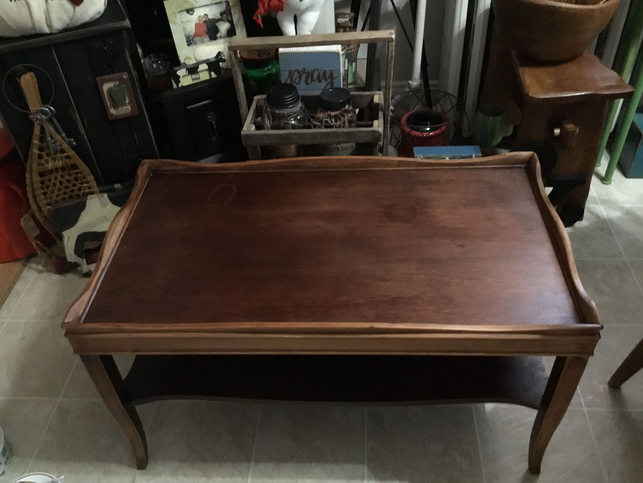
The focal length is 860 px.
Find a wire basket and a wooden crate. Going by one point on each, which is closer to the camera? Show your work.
Wire basket: at (435, 104), depth ≈ 233.0 cm
Wooden crate: at (312, 137), depth ≈ 183.8 cm
Depths: 183.8 < 233.0
Closer: wooden crate
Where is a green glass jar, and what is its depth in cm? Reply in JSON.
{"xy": [261, 69], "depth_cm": 198.3}
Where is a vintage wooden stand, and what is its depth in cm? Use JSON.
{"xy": [557, 113], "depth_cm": 193.7}
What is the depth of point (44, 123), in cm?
187.8
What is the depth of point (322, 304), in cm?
147.6
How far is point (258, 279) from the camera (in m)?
1.521
